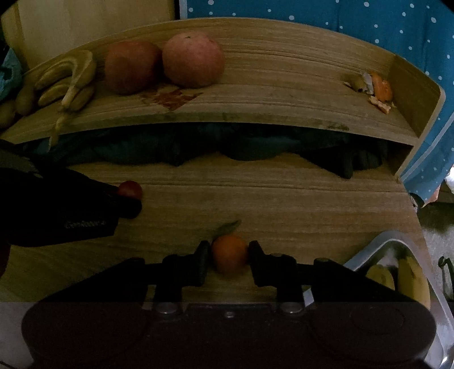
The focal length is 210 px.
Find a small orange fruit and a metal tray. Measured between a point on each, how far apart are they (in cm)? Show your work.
Small orange fruit: pixel (229, 249), depth ≈ 13.4 cm
Metal tray: pixel (390, 246), depth ≈ 15.3 cm
Gap across the image ≈ 15.2 cm
Depth gap = 15.3 - 13.4 = 1.9 cm
Distance = √(gap across the image² + depth gap²) = √(15.2² + 1.9²) = 15.3 cm
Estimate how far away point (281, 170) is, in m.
0.221
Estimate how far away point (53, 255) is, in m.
0.160
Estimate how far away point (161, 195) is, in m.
0.204
